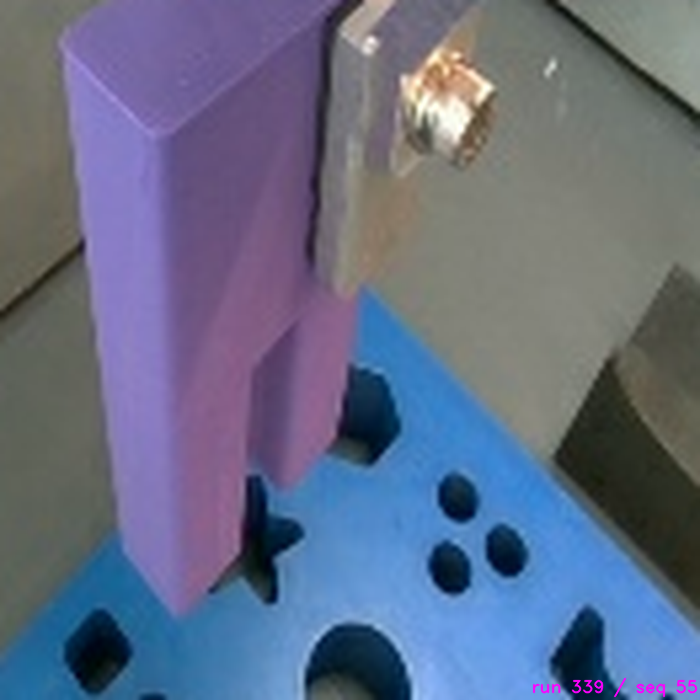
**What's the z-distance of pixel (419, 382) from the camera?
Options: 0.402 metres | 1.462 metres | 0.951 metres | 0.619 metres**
0.402 metres

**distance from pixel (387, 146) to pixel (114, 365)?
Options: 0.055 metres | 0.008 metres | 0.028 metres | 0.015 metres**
0.055 metres

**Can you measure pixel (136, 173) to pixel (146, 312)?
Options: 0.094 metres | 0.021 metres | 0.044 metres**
0.021 metres

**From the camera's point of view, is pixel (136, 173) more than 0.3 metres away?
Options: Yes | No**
No

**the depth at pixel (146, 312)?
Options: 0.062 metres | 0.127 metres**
0.127 metres

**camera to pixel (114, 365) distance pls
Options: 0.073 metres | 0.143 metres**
0.143 metres

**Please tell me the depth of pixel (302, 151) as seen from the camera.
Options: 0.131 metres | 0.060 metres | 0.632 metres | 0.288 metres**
0.131 metres

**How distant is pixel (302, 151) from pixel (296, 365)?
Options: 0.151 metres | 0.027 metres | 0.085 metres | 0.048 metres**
0.048 metres

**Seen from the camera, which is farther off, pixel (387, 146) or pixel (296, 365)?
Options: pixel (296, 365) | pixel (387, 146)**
pixel (296, 365)

